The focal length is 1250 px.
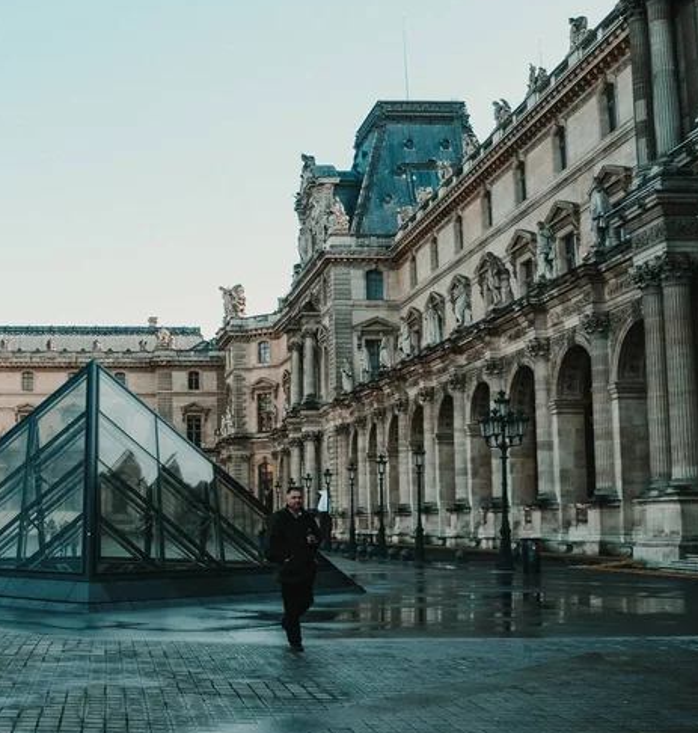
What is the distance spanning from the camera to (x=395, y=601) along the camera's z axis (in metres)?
19.9

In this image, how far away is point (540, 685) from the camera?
10.1m

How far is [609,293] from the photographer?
35.1 metres

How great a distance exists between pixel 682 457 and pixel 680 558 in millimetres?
2274

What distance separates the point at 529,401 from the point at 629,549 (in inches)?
431

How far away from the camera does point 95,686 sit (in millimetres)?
10022

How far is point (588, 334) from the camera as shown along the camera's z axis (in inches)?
1405

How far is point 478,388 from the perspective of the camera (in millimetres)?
46689

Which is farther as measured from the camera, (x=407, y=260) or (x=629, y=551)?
(x=407, y=260)

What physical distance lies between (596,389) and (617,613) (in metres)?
18.8

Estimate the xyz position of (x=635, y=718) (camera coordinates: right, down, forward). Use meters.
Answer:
(1.94, 2.39, 8.50)

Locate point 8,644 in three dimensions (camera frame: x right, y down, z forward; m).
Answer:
(-3.66, 2.99, 13.34)

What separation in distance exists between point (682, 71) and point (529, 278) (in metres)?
18.1

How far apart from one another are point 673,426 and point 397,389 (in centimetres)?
2890

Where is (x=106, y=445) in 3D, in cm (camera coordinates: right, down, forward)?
(-383, 125, 1961)

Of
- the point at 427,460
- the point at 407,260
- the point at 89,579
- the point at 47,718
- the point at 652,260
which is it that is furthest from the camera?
the point at 407,260

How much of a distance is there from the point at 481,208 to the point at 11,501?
3427 centimetres

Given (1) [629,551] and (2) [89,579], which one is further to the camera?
(1) [629,551]

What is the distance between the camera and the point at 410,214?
64.0m

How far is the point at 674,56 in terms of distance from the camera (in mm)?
29551

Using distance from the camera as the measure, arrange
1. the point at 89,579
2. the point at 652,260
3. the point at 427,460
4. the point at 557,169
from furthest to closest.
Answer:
the point at 427,460
the point at 557,169
the point at 652,260
the point at 89,579

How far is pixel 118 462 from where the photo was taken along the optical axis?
19554mm

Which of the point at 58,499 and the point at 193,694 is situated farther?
the point at 58,499
